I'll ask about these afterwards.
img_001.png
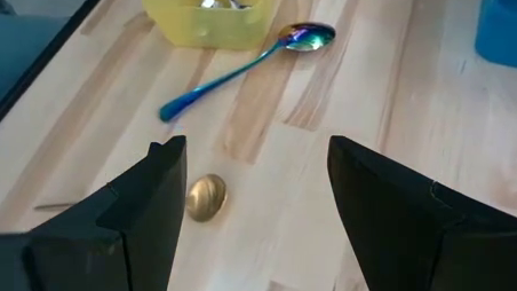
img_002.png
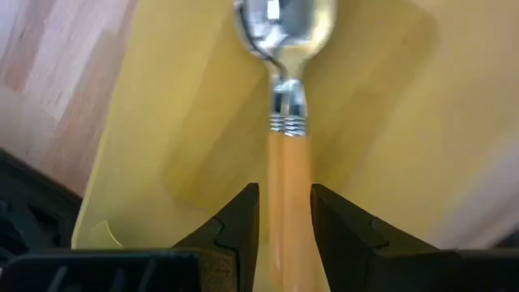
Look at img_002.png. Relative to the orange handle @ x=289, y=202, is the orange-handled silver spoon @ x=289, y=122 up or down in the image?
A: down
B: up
B
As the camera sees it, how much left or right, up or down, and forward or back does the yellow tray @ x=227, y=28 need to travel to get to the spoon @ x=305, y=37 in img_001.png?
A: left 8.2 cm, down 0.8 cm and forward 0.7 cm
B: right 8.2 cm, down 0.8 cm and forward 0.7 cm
B
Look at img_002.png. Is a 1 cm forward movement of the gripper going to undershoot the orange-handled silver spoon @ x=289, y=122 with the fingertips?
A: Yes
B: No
A
